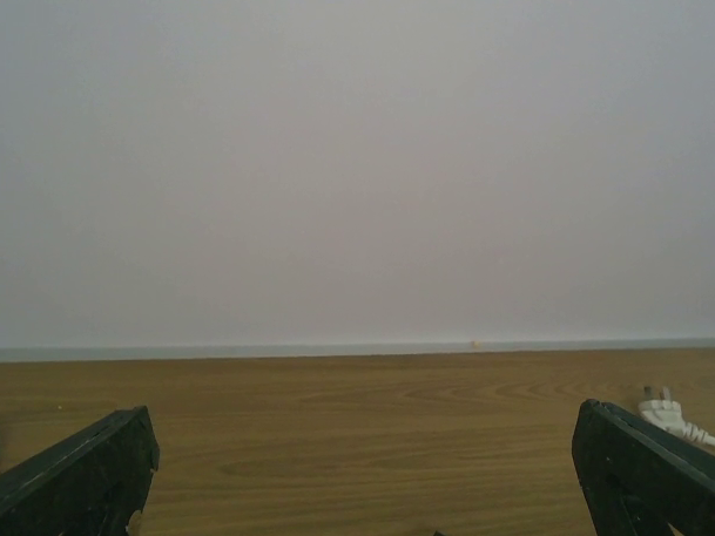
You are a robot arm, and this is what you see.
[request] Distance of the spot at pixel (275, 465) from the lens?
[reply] 0.36 m
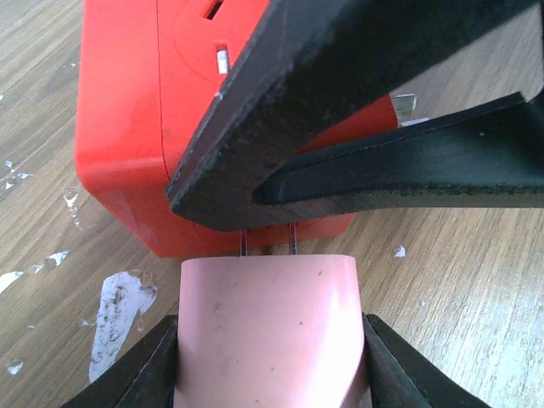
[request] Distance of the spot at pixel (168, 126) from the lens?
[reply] 0.06 m
